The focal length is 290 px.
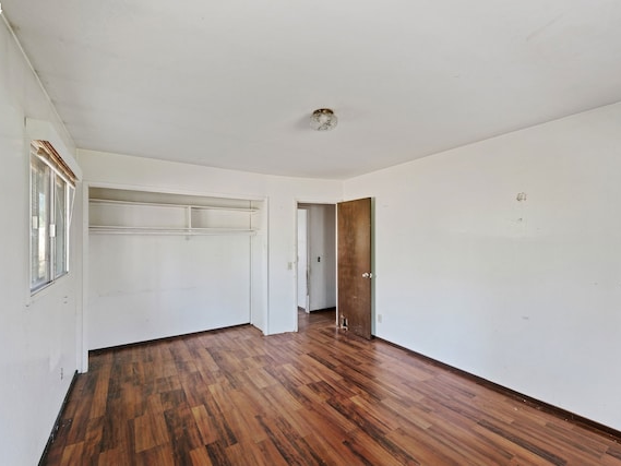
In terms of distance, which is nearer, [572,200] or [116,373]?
[572,200]

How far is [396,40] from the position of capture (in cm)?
145

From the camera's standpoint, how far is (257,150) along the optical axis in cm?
317

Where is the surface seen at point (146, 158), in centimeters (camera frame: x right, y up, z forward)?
(-201, 91, 347)

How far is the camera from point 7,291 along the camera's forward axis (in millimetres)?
1249

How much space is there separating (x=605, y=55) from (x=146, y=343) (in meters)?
5.10

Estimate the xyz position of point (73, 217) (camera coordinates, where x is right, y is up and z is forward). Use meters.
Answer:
(-2.41, 0.15, 2.85)

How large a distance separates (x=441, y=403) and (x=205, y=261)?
3.46 meters

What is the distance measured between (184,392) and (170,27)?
2880 millimetres

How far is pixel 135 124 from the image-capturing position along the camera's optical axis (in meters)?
2.45

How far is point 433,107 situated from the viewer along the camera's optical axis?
86.2 inches

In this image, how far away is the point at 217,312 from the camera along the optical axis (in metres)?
4.49

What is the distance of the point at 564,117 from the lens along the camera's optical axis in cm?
245

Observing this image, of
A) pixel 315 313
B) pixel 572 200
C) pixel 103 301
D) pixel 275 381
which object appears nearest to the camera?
pixel 572 200

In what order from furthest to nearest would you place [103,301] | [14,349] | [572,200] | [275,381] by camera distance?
[103,301], [275,381], [572,200], [14,349]

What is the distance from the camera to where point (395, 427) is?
225cm

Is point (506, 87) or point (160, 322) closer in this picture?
point (506, 87)

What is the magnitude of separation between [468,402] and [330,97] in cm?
283

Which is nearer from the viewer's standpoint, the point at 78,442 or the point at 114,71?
the point at 114,71

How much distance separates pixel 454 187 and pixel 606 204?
122 cm

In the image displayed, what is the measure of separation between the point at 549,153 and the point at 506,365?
195 centimetres

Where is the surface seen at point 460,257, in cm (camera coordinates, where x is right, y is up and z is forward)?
(162, -26, 321)

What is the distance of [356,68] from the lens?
5.48 feet
